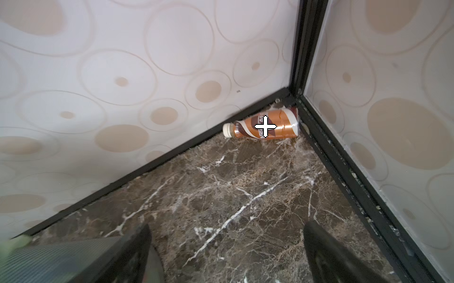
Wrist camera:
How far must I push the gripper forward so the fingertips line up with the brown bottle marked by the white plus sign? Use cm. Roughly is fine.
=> 24
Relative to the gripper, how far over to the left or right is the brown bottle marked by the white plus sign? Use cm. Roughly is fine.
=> 8 right
